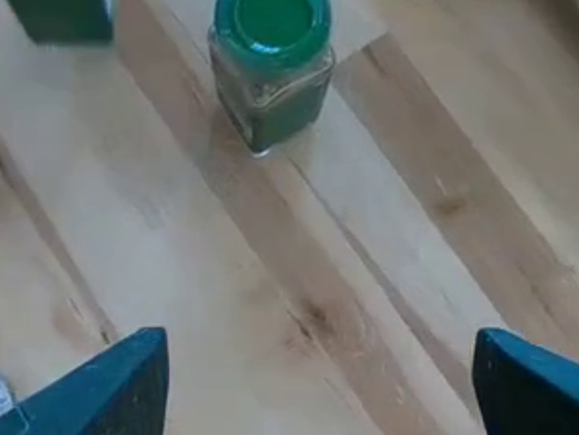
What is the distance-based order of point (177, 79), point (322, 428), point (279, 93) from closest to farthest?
1. point (279, 93)
2. point (322, 428)
3. point (177, 79)

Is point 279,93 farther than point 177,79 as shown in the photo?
No

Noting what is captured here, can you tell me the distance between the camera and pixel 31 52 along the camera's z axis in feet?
1.115

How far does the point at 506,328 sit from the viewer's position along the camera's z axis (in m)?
0.332

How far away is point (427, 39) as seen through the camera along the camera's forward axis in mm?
354

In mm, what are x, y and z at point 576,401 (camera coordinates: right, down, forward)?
(36, 23, 77)

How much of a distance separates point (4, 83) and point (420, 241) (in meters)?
0.241

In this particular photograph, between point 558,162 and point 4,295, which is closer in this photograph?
point 4,295

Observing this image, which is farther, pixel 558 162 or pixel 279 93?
pixel 558 162

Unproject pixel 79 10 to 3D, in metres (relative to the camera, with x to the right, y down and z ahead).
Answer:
(-0.087, -0.086, 0.258)

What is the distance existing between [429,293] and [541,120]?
11.5cm

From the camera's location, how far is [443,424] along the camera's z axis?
32.2 centimetres

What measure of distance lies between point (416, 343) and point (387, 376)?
0.076ft

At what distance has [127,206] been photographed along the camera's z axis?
0.330 m

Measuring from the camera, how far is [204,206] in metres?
0.333

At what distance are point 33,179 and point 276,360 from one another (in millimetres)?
161

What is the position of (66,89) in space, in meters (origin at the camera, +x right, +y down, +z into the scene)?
(-0.122, -0.070, 0.338)

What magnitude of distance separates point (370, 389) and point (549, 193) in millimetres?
145

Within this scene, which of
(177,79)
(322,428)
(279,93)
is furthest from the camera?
(177,79)

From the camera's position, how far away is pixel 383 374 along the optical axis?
1.065 ft

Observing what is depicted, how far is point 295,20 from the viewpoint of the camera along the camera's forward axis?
237 millimetres

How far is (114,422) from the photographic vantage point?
0.076 metres
